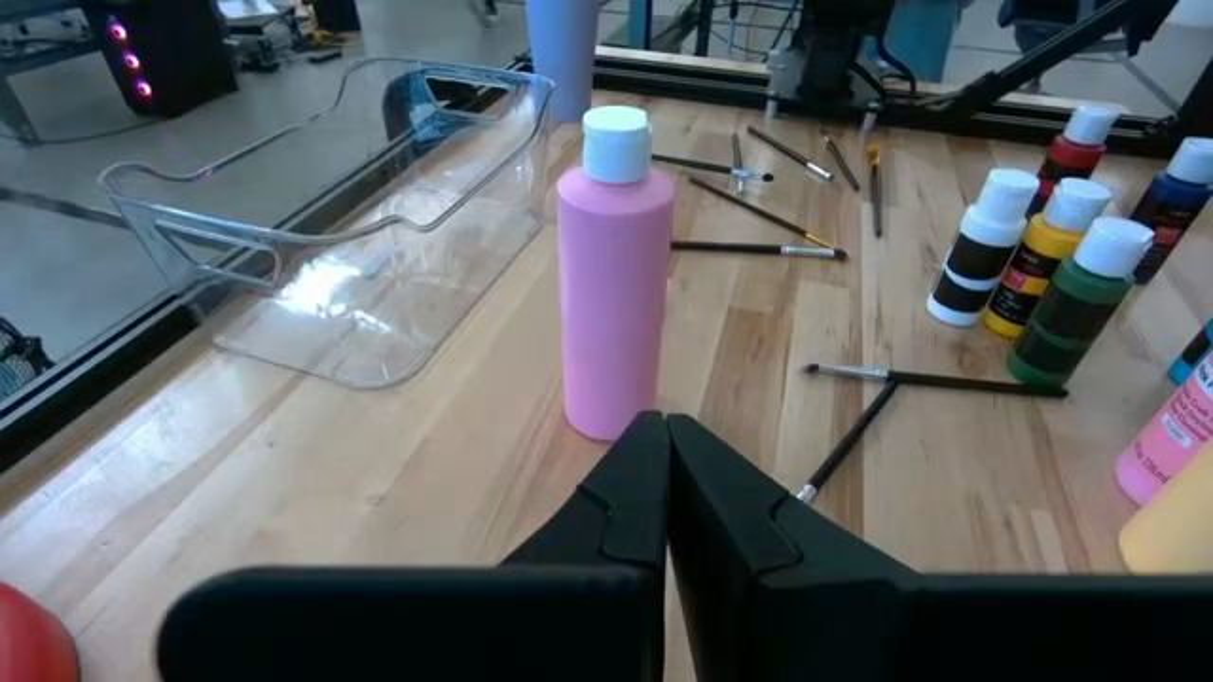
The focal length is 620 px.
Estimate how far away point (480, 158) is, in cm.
59.3
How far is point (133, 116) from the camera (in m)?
2.881
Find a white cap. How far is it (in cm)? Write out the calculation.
Position in the image: (616, 152)
Edge pixels: (616, 107), (616, 182)
Size in pixels = 182 − 107 = 75 px
True size ≈ 2.9 cm
Depth = focal length × true size ÷ size in pixels = 620 × 2.9 ÷ 75 = 24.0 cm
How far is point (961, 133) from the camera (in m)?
0.668
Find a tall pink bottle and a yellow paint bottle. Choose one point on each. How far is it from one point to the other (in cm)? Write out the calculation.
Tall pink bottle: at (613, 192), depth ≈ 24.4 cm
Yellow paint bottle: at (1081, 197), depth ≈ 33.9 cm
Difference across the image ≈ 26.3 cm
Depth difference = 33.9 − 24.4 = 9.5 cm
Straight-line distance = √(difference across the image² + depth difference²) = √(26.3² + 9.5²) = 28.0 cm
